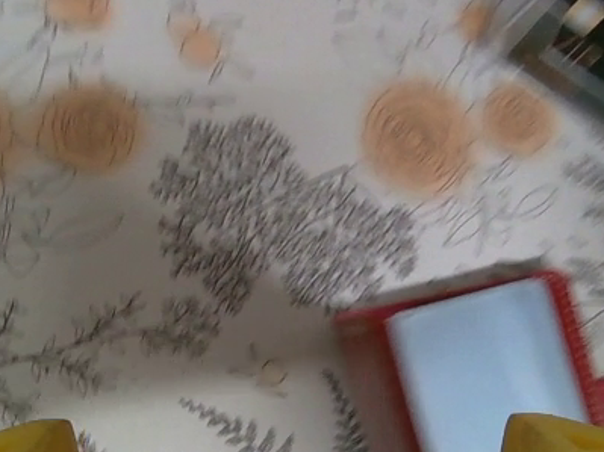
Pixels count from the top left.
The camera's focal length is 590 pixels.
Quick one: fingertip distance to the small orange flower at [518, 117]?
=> 163 millimeters
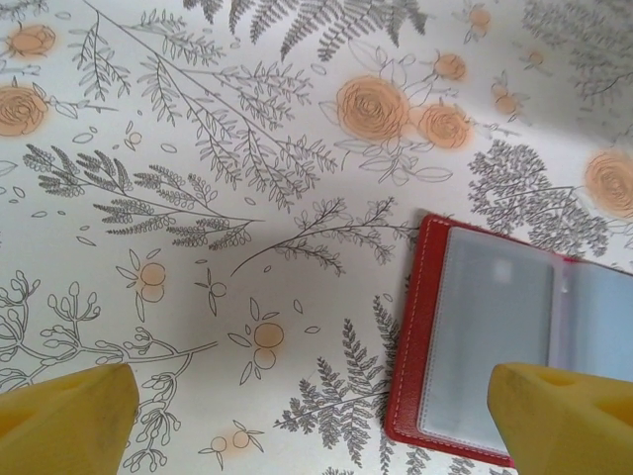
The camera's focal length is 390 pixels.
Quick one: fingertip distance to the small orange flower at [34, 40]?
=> 219 millimeters
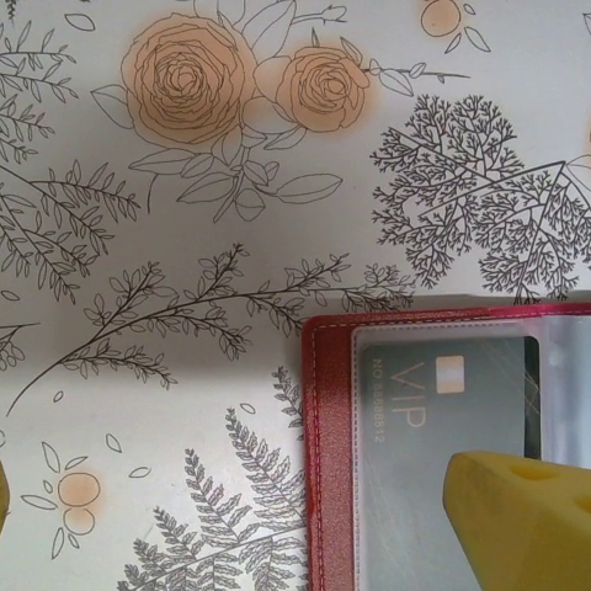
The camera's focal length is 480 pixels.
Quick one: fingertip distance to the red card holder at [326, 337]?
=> 59 millimeters
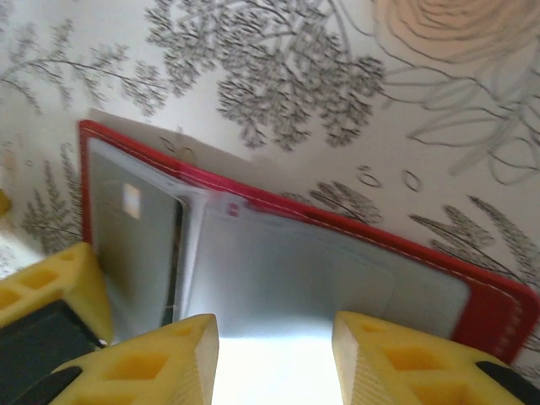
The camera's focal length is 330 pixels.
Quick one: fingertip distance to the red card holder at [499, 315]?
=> 56 millimeters
